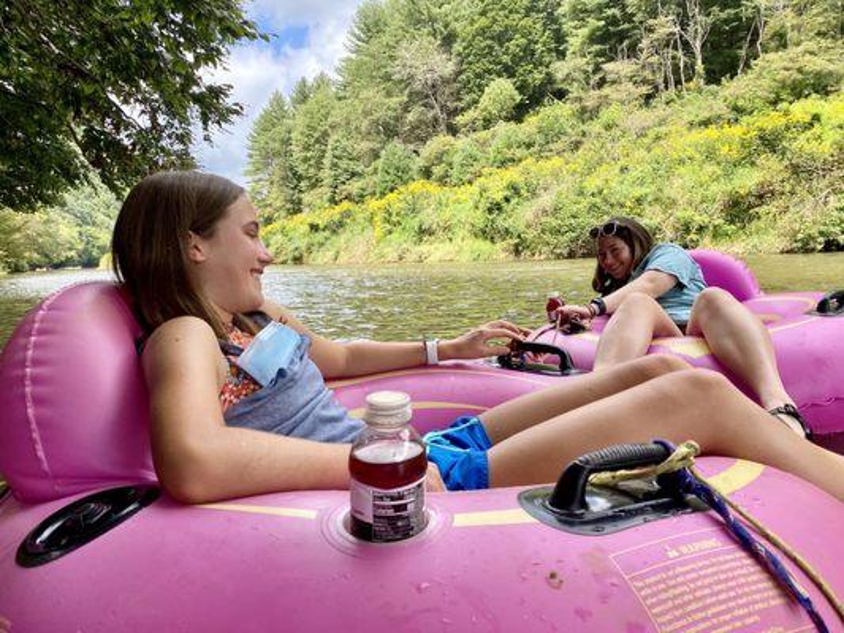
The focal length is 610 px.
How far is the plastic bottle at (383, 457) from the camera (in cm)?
84.0
